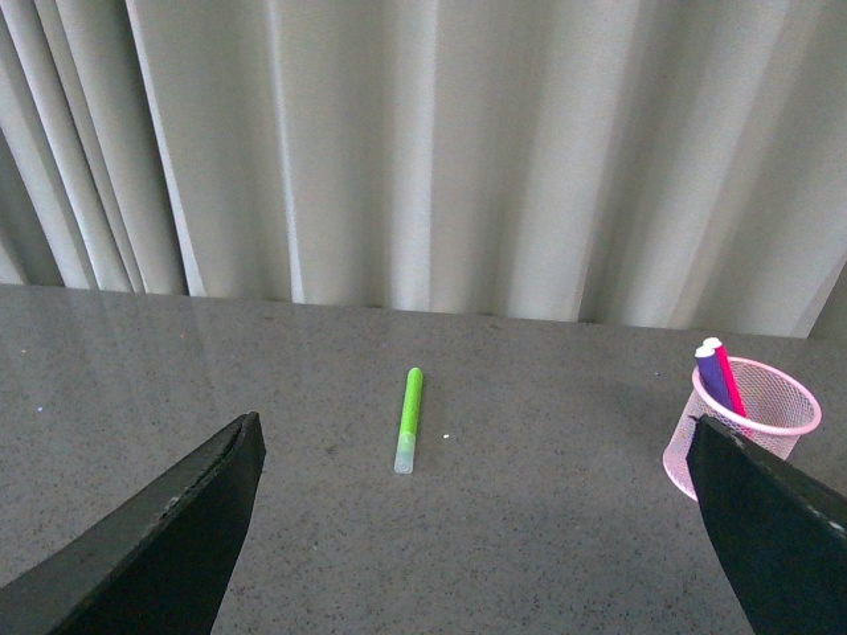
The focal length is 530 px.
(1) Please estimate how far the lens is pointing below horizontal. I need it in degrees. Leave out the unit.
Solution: 29
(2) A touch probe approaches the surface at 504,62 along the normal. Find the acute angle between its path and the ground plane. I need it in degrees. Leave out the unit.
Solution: 7
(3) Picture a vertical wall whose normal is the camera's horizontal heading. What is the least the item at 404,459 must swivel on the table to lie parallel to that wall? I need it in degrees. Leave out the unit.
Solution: 86
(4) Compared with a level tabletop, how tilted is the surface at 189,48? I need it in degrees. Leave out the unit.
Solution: 86
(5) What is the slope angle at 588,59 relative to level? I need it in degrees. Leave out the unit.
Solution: 85
